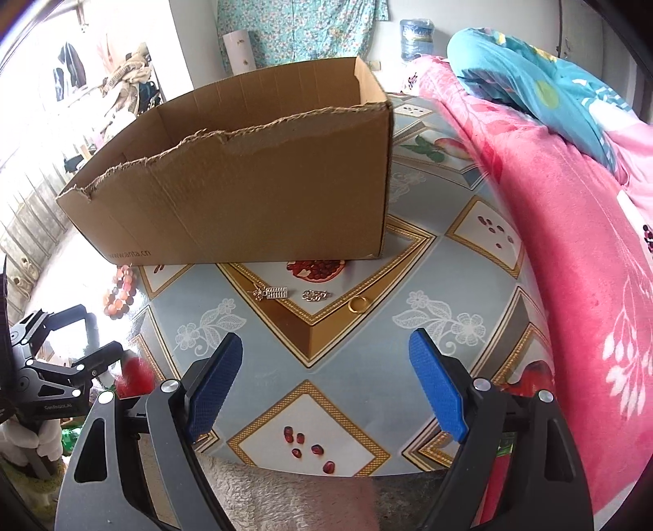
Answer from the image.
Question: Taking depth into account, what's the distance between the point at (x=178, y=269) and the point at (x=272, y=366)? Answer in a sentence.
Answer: I get 12.7 centimeters.

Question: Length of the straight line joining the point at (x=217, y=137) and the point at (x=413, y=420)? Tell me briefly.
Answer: Best guess: 17.6 centimeters.

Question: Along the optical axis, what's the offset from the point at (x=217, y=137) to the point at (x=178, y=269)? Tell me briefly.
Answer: 10.0 centimeters, approximately.

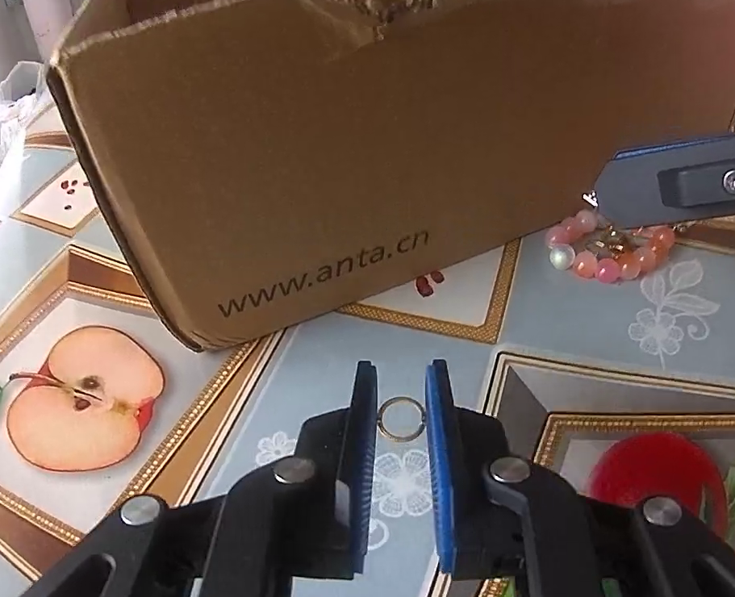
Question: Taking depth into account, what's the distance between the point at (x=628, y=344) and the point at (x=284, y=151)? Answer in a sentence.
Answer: I get 13.3 centimeters.

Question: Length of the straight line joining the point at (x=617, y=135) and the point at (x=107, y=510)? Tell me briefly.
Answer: Best guess: 23.4 centimeters.

